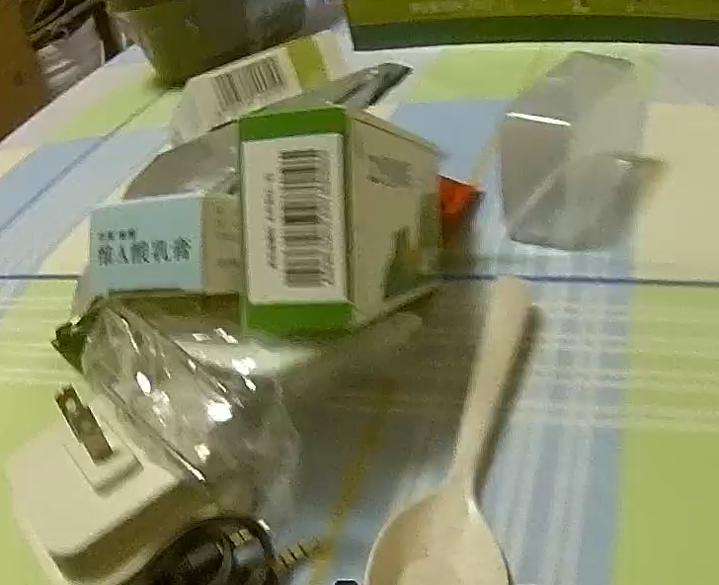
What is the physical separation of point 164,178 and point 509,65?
0.255 meters

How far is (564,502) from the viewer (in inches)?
7.18

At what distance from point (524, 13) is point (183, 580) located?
0.423 metres

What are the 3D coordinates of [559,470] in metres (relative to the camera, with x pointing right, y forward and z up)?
(0.054, 0.191, -0.048)

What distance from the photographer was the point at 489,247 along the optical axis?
0.939 feet

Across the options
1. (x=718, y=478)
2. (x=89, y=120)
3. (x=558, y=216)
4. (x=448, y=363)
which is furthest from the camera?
(x=89, y=120)

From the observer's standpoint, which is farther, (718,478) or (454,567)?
(718,478)

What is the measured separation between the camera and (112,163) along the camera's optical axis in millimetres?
454

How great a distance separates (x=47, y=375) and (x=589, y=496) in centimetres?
21.4

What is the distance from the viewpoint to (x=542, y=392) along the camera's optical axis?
0.714ft

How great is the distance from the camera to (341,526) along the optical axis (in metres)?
0.192

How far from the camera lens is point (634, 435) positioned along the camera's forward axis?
0.196 metres

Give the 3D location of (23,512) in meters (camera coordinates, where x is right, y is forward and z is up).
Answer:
(-0.090, 0.175, -0.054)

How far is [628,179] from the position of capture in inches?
12.21

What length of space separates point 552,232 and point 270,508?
0.509 feet

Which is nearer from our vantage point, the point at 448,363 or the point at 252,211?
the point at 252,211

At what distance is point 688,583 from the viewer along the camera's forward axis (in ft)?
0.503

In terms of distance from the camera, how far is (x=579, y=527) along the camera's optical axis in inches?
6.86

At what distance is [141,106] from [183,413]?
415 mm

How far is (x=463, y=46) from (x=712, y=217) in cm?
26.6

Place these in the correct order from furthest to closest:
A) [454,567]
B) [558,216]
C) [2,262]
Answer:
[2,262], [558,216], [454,567]

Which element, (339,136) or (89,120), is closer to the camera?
(339,136)

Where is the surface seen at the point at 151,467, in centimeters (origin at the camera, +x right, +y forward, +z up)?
(-5.2, 17.6, -4.2)
